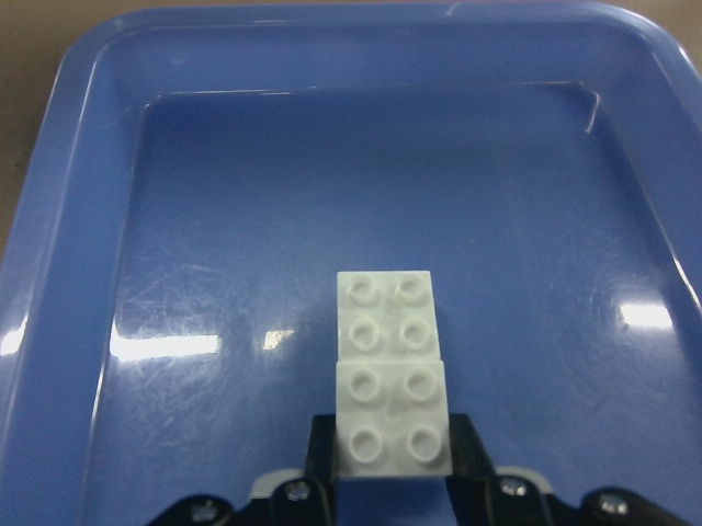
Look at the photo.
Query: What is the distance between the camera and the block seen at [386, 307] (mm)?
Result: 166 millimeters
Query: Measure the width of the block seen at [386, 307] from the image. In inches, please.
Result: 1.2 inches
